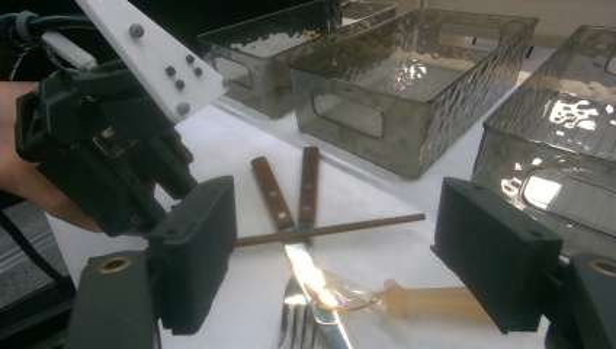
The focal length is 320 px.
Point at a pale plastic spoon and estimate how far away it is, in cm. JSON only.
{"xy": [339, 294], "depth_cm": 20.1}
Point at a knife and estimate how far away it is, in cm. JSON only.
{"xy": [330, 326], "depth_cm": 18.7}
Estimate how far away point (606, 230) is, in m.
0.185
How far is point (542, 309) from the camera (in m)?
0.073
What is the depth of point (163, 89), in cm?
15.1
